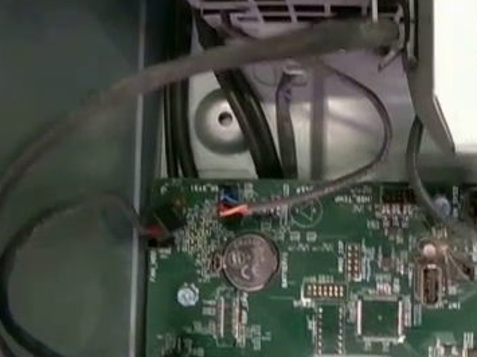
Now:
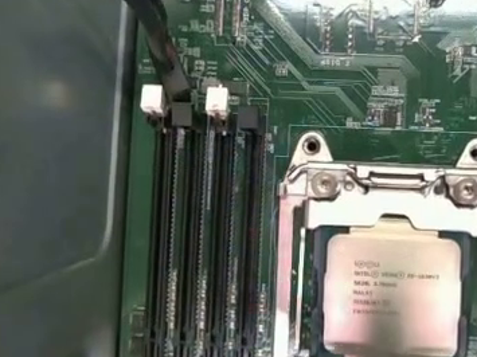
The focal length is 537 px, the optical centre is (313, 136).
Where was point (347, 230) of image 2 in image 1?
out of view
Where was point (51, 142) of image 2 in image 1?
out of view
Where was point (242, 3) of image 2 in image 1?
[240, 306]
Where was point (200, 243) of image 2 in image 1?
out of view
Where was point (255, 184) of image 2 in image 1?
out of view
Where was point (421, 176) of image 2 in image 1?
out of view
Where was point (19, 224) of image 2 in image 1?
out of view
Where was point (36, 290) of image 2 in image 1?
out of view
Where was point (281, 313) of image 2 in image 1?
out of view
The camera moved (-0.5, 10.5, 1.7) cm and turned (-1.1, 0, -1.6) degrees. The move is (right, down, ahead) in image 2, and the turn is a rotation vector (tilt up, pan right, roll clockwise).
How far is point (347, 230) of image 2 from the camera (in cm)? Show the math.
Match in image 1: out of view, so can't triangulate
Estimated depth ≈ 17.2 cm
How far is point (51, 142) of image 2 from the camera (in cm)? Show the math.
Match in image 1: out of view, so can't triangulate
Estimated depth ≈ 13.9 cm
